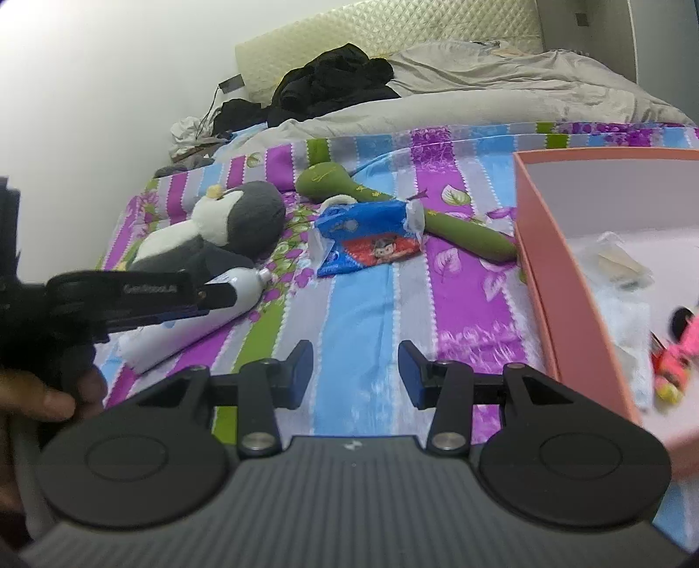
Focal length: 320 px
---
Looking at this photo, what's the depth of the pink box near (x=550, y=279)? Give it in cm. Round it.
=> 21 centimetres
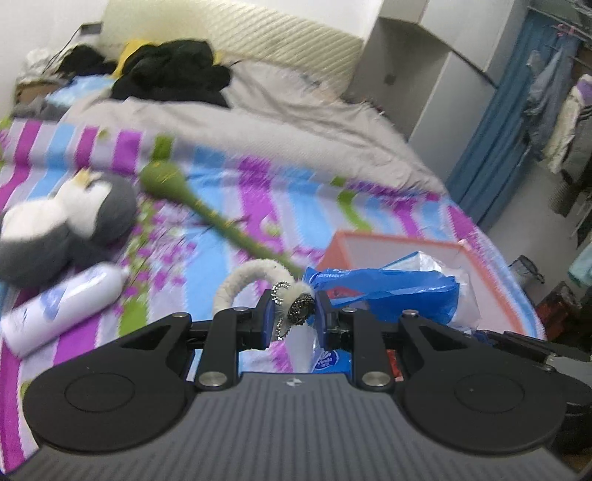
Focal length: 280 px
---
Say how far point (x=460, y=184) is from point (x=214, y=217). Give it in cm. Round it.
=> 249 centimetres
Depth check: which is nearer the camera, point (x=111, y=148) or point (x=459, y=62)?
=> point (x=111, y=148)
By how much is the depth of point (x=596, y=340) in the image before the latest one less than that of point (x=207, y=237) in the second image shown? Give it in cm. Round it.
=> 38 centimetres
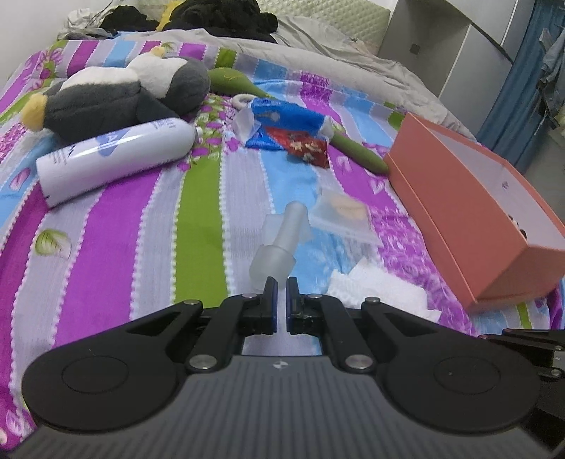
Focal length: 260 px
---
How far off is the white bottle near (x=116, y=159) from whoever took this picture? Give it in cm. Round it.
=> 25 centimetres
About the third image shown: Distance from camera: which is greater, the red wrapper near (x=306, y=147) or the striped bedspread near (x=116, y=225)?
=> the red wrapper
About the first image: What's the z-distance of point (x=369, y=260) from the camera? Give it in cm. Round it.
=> 40 centimetres
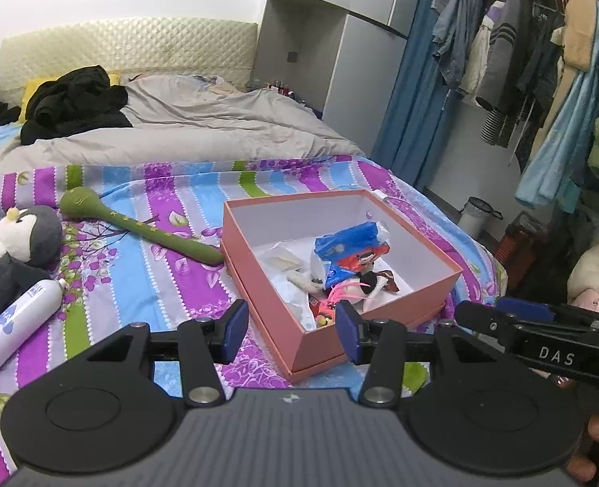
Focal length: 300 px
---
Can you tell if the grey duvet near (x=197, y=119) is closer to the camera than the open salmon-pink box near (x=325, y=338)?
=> no
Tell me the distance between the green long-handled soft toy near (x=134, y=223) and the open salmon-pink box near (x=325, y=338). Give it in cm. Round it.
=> 45 centimetres
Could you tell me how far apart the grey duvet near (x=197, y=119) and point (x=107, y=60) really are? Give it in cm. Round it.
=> 109 centimetres
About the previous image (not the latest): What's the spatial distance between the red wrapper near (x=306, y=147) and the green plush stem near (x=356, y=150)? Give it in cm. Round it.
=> 11 centimetres
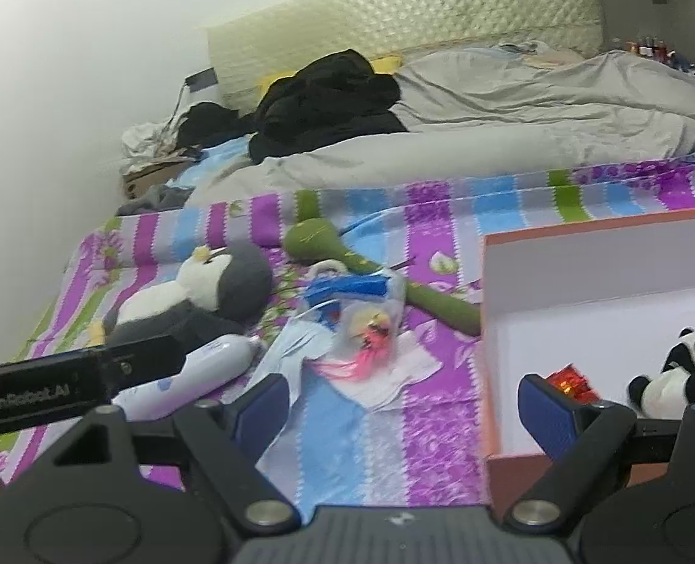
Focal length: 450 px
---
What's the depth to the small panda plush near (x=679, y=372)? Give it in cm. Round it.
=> 33 centimetres
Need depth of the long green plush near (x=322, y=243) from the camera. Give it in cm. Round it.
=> 78 centimetres
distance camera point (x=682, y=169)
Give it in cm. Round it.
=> 63 centimetres
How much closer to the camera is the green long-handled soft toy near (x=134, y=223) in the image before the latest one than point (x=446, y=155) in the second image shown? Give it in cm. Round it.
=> 156 centimetres
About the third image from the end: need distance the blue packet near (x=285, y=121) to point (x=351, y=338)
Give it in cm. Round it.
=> 40 centimetres
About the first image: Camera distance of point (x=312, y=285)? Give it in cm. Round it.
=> 41 centimetres
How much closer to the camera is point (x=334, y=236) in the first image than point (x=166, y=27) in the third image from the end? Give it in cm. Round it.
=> 32 centimetres
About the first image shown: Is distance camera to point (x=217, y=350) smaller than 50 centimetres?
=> yes
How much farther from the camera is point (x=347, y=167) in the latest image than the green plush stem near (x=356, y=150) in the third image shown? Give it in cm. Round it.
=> 49 centimetres
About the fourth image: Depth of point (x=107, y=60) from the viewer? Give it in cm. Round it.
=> 129 centimetres
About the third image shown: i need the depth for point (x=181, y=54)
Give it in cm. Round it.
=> 51 centimetres
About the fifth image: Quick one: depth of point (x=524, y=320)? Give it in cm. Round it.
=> 53 centimetres
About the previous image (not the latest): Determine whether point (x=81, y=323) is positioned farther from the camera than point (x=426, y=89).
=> no
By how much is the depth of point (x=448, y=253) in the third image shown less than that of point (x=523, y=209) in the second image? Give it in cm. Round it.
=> 148 centimetres
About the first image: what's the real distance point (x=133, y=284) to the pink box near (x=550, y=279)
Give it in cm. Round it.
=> 27 centimetres
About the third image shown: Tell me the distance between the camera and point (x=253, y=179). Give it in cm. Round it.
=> 33 centimetres
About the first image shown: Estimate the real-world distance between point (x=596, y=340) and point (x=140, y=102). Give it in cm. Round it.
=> 201 centimetres
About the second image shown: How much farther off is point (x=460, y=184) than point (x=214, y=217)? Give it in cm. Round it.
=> 175 centimetres
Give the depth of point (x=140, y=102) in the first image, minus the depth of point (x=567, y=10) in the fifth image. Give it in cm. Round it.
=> -28 centimetres
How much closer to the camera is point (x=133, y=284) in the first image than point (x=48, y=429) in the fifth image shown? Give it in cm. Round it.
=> 45 centimetres
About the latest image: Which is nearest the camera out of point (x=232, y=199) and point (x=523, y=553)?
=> point (x=523, y=553)
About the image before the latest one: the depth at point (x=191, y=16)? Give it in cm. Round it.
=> 147 centimetres
